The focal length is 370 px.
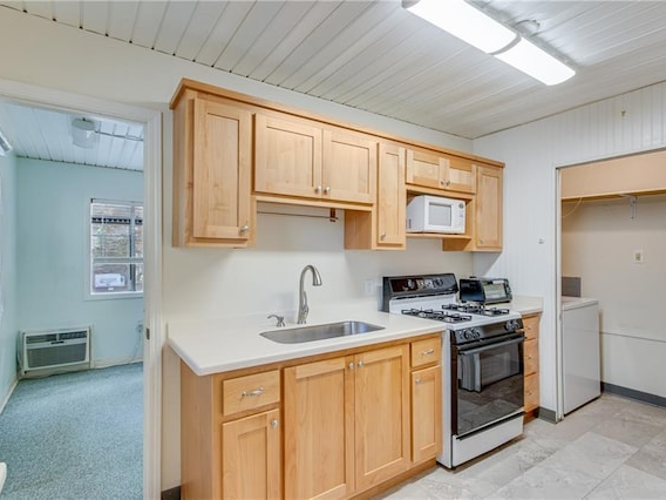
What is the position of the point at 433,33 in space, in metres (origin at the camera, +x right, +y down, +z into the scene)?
(0.51, -1.09, 1.88)

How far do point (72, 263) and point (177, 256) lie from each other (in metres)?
3.21

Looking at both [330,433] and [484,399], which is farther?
[484,399]

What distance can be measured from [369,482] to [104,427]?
2.18 metres

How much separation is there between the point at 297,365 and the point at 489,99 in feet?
7.51

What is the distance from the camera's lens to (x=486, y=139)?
3.52 m

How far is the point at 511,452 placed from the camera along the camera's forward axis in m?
2.51

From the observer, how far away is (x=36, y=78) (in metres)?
1.80

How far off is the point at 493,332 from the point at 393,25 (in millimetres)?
1941

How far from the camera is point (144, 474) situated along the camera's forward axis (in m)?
2.03

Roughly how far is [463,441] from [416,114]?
2.40 m

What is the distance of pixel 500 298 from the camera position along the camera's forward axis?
10.2 ft

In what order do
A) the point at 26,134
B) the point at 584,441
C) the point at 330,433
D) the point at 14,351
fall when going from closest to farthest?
the point at 330,433
the point at 584,441
the point at 26,134
the point at 14,351

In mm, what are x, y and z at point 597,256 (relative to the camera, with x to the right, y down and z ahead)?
(2630, 65, 3652)

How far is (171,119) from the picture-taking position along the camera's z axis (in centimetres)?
210

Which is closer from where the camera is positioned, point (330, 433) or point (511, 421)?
point (330, 433)

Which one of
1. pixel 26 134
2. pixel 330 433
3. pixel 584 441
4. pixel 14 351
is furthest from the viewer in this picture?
pixel 14 351

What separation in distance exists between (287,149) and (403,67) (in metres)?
0.87

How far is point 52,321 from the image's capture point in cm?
434

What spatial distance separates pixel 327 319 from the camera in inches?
99.2

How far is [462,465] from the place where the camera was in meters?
2.35

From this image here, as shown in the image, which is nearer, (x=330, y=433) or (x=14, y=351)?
(x=330, y=433)

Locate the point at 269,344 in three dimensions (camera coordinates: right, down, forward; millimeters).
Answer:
(-314, 466, 1844)
